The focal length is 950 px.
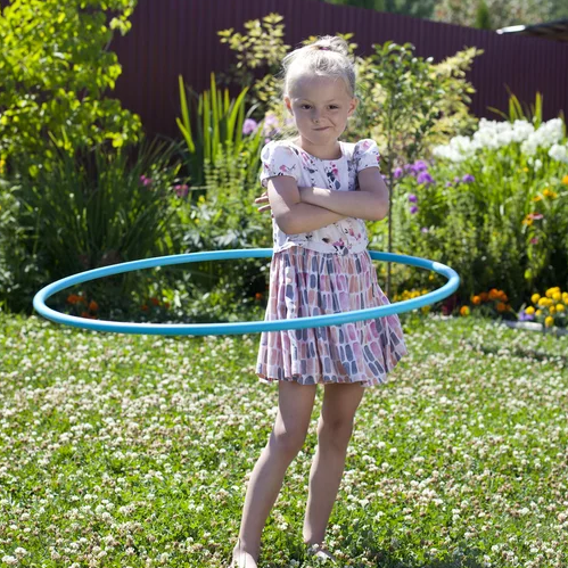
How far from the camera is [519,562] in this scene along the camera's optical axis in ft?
9.40

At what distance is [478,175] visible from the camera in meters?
7.61

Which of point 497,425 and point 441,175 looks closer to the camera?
point 497,425

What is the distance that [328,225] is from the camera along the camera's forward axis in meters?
2.70

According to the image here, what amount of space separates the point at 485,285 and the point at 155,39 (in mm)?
4799

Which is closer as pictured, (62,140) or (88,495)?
(88,495)

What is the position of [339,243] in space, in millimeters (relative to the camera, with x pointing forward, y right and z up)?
(2724, 160, 117)

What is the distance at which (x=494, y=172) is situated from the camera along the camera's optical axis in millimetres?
7624

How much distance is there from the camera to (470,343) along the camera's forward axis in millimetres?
5850

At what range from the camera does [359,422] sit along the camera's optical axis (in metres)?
4.15

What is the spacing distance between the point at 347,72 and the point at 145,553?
1509 mm

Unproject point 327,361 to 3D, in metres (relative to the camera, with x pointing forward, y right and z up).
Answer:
(2.62, 0.12, -0.21)

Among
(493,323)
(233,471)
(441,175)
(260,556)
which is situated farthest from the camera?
(441,175)

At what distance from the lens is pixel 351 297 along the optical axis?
2.73m

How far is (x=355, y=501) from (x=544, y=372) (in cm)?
236

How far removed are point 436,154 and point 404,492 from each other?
5201mm

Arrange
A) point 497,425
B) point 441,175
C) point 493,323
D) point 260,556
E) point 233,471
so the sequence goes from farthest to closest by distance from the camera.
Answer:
point 441,175 > point 493,323 > point 497,425 > point 233,471 > point 260,556

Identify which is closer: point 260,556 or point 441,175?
point 260,556

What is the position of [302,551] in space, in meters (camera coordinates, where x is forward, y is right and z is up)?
(2.86, 0.05, -0.80)

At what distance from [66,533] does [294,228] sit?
1.19 metres

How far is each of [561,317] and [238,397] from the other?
2927 millimetres

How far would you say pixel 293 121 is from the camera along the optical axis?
2883mm

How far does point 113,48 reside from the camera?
9.56 metres
